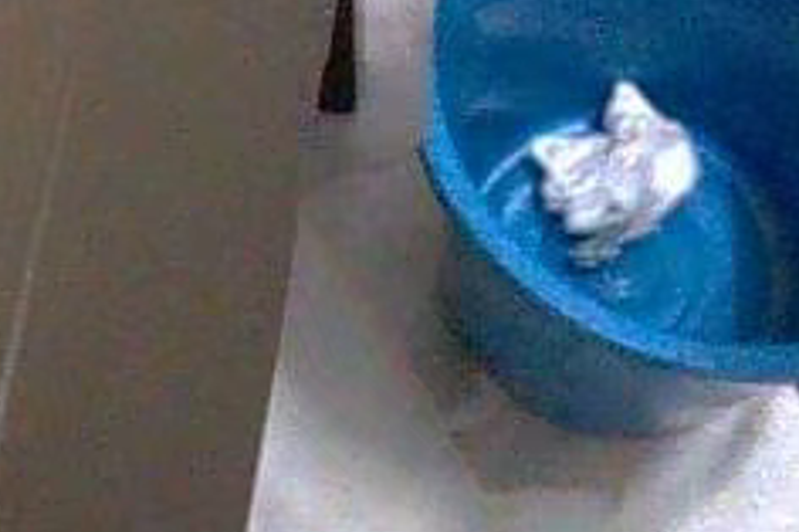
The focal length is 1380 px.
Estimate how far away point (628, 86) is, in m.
0.739
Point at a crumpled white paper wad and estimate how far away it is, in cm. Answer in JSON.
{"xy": [614, 171], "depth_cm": 75.0}
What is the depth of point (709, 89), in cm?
74.4
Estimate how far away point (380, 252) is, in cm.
76.5
